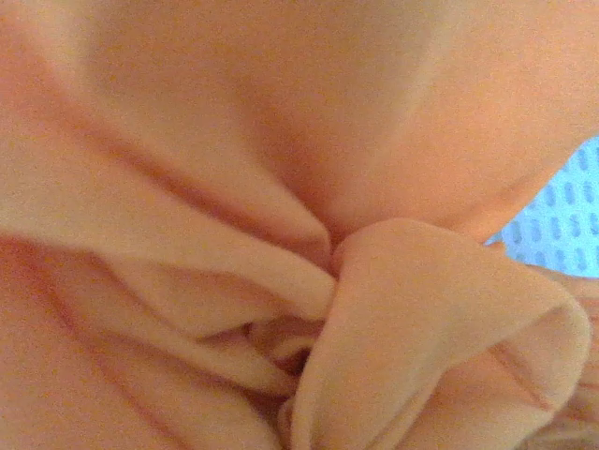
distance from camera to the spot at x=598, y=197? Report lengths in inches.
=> 6.9 in.
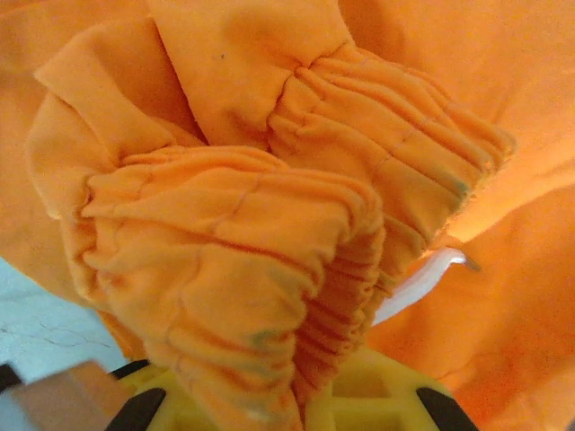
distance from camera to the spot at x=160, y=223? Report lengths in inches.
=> 2.5 in.
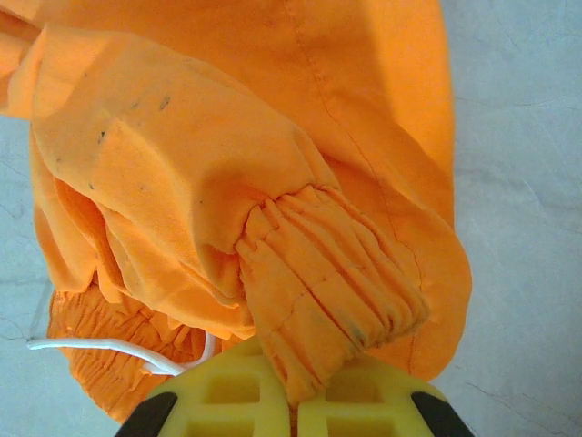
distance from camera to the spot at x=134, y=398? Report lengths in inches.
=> 6.0 in.
